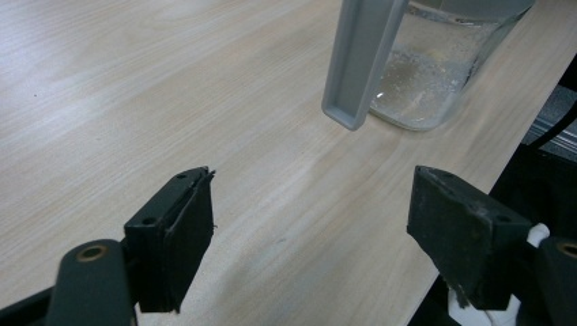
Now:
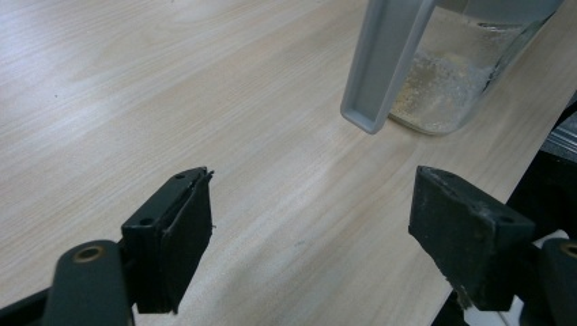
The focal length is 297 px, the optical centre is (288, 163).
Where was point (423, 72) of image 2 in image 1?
[404, 68]
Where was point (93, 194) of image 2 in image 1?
[73, 195]
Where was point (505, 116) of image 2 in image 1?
[487, 111]
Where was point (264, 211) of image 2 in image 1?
[247, 209]
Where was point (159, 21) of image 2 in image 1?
[143, 18]
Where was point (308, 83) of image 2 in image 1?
[292, 80]
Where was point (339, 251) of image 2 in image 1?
[321, 248]
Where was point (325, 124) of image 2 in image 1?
[309, 121]
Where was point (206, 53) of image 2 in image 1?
[189, 51]
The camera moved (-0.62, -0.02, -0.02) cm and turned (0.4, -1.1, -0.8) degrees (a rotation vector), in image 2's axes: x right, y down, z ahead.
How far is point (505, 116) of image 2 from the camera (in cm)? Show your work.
Same point in image 1: (487, 111)
Lens distortion: small
With the camera's turn undone = (487, 111) rotated by (-0.4, 1.1, 0.8) degrees = (496, 115)
Shift in x = 496 - 505 = -9 px, too small to triangulate
Depth by eye ≈ 18.4 cm
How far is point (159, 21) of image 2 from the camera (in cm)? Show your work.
Same point in image 1: (143, 18)
Lens distortion: small
With the camera's turn undone = (143, 18) rotated by (-0.4, 1.1, 0.8) degrees = (152, 20)
Shift in x = 152 - 159 = -7 px, too small to triangulate
Depth by eye ≈ 23.9 cm
